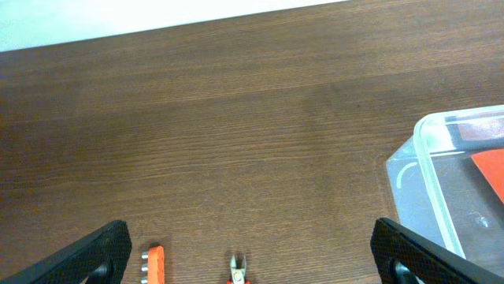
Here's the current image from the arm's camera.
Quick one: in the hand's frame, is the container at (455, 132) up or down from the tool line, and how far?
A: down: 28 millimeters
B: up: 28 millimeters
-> A
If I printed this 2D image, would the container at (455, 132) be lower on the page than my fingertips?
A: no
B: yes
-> A
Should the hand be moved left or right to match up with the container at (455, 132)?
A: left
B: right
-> B
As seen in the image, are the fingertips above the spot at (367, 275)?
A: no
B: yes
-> B
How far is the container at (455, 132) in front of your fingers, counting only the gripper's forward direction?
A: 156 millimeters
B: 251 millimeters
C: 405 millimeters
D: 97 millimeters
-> A
